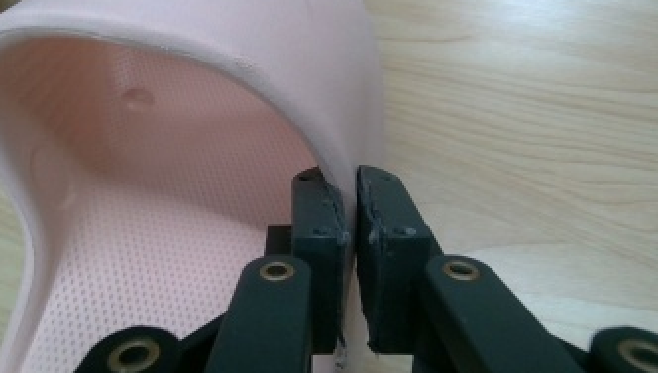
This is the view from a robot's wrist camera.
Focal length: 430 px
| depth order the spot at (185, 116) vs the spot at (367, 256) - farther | The spot at (185, 116) |
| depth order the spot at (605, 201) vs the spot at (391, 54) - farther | The spot at (391, 54) |
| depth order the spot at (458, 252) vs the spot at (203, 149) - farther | The spot at (458, 252) |
